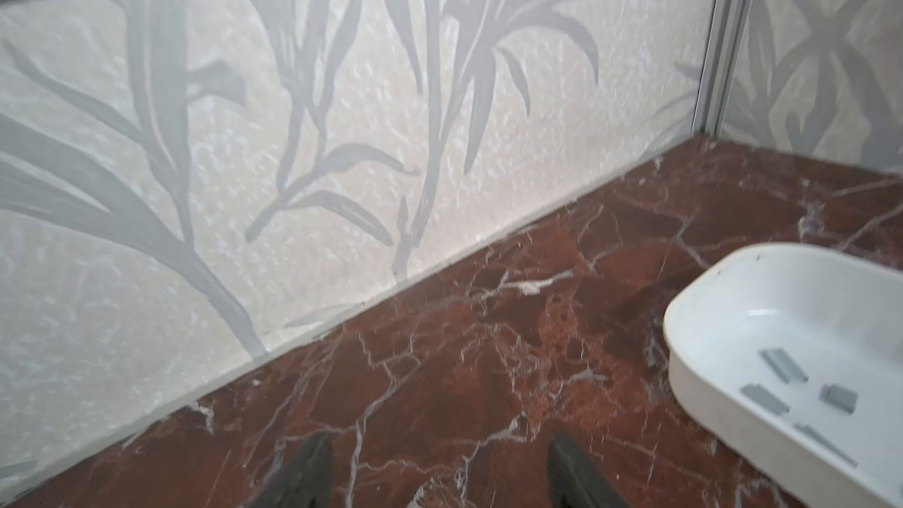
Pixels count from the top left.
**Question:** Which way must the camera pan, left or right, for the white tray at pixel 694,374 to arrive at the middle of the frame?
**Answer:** right

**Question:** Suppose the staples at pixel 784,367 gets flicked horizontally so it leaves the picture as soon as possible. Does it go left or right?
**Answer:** right

